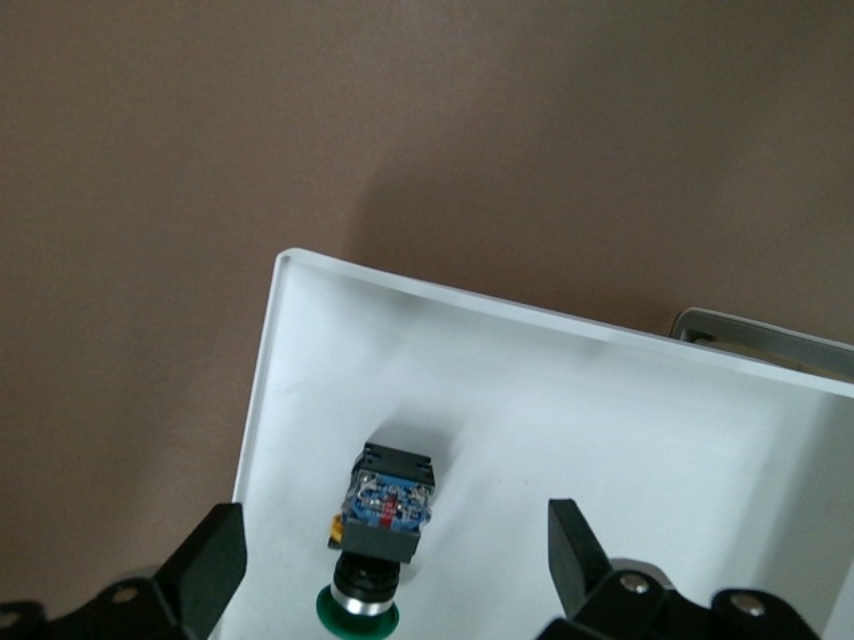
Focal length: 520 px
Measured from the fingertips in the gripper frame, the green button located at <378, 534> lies 11 millimetres to the left, 38 millimetres down and 53 millimetres forward.
